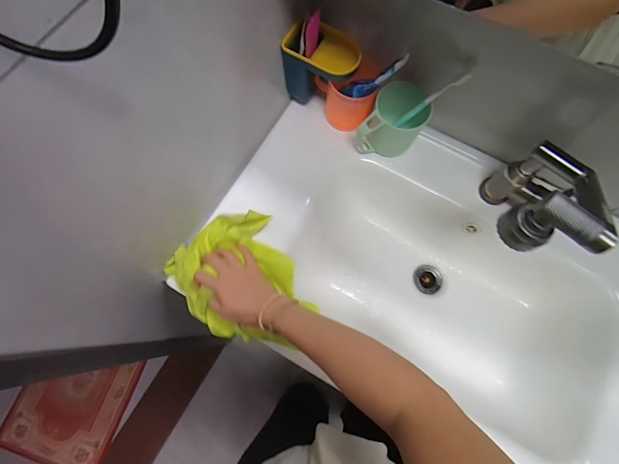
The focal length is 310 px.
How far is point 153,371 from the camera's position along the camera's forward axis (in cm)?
118.9

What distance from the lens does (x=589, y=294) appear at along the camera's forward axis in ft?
1.735

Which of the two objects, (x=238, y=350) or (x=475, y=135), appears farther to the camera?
(x=238, y=350)

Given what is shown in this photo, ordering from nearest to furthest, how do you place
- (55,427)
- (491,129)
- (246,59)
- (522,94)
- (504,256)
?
1. (246,59)
2. (522,94)
3. (491,129)
4. (504,256)
5. (55,427)

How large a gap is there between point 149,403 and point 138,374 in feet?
0.368

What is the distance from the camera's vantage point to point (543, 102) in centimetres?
49.3

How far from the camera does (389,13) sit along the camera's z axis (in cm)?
51.0

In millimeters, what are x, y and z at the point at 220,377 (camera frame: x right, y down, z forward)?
(-351, 575, 1232)

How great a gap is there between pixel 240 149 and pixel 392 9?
1.097 feet

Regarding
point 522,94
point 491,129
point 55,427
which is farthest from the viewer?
point 55,427

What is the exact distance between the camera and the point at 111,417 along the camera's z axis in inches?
43.78

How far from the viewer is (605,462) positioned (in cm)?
52.0

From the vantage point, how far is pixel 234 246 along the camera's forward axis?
499 mm

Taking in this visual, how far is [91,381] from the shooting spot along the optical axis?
1.159 m

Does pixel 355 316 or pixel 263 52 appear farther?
pixel 355 316

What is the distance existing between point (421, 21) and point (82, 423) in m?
1.541

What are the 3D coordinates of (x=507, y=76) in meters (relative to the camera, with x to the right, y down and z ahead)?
(0.317, -0.250, 0.501)

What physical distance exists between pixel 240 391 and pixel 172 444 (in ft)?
0.938

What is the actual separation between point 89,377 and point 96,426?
0.170 m

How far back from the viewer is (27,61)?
201mm

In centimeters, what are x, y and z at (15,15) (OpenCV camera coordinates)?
(-17.5, -12.8, 18.5)

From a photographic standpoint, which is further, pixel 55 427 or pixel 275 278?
pixel 55 427

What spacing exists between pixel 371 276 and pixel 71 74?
54.1 cm
